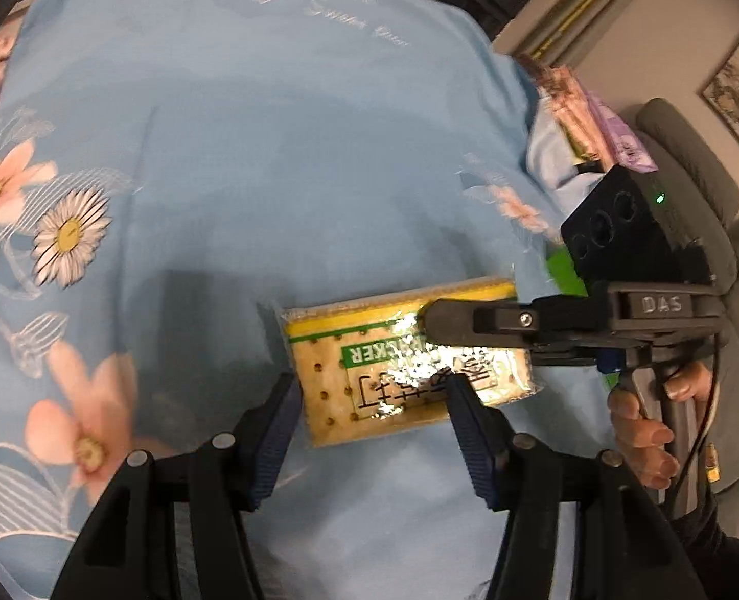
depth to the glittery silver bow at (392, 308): Glittery silver bow not visible.
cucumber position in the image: Can't see any cucumber.
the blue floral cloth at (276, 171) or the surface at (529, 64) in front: The blue floral cloth at (276, 171).
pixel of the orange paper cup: Not found.
